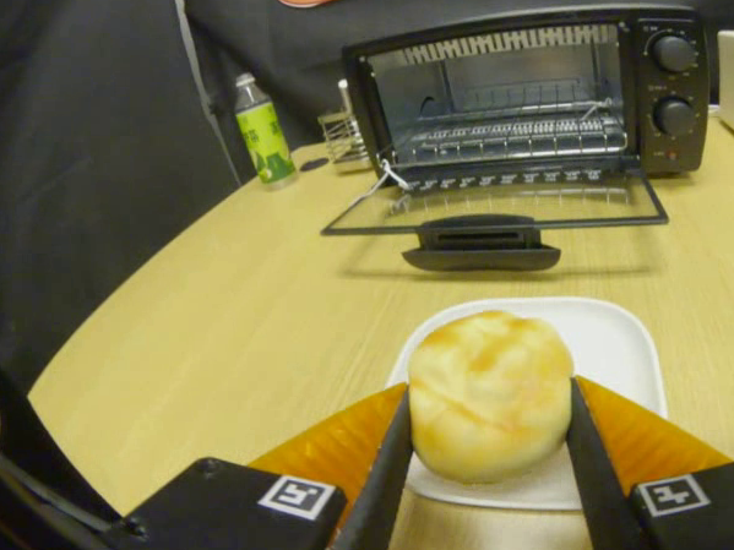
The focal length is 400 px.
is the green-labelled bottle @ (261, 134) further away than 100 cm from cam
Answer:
No.
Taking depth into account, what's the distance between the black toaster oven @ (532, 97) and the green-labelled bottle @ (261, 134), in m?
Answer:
Approximately 0.400 m.
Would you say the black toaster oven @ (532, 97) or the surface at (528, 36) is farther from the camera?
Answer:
The black toaster oven @ (532, 97).
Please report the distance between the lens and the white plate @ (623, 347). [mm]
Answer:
Approximately 175 mm.
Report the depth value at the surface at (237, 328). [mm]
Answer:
Approximately 324 mm.
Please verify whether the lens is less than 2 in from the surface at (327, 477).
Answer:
No.
